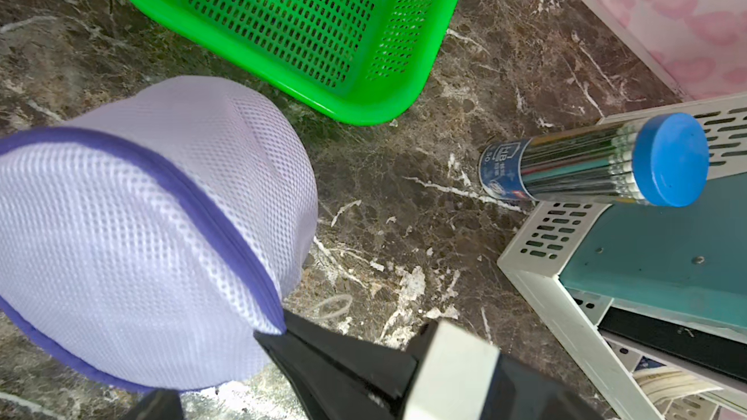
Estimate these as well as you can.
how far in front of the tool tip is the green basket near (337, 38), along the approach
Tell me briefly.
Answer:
The axial distance from the jaws to the green basket near (337, 38) is 0.368 m.
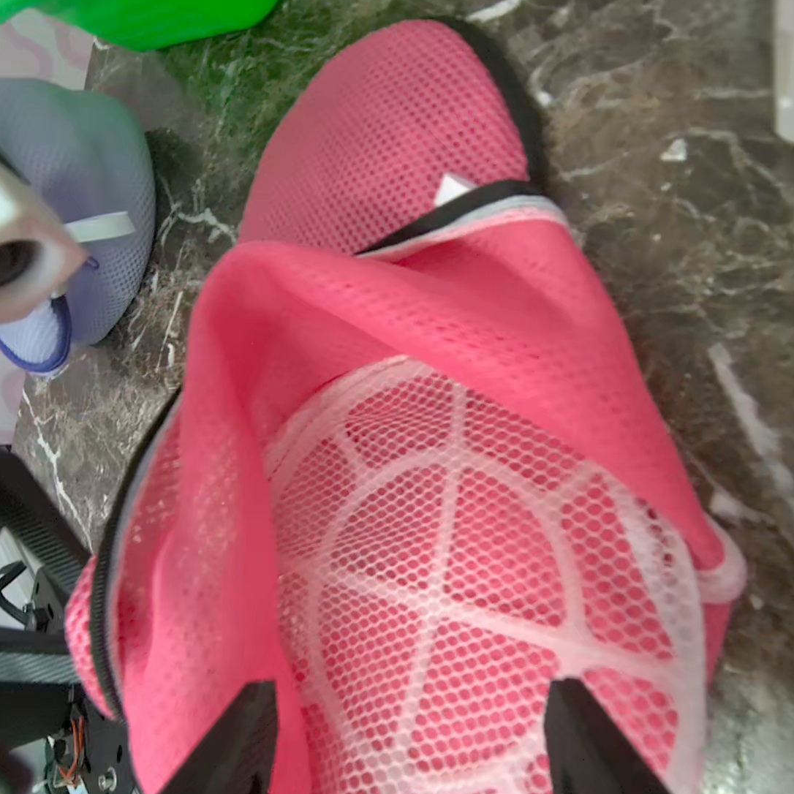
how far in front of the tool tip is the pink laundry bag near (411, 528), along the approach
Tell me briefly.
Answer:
The axial distance from the jaws to the pink laundry bag near (411, 528) is 0.060 m.
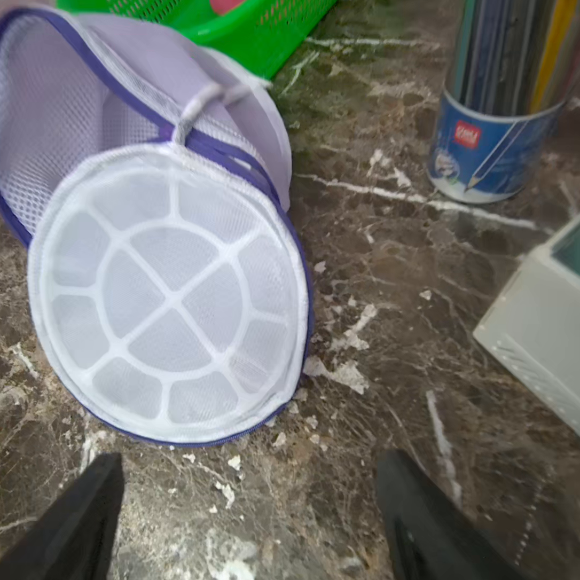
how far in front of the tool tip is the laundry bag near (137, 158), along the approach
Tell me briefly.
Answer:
The axial distance from the jaws to the laundry bag near (137, 158) is 0.129 m.
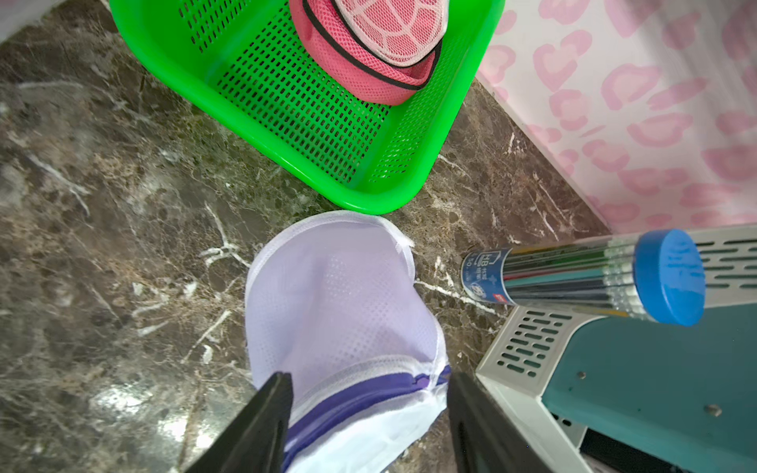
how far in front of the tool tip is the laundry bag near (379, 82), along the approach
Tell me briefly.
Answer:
The axial distance from the jaws to the laundry bag near (379, 82) is 0.304 m.
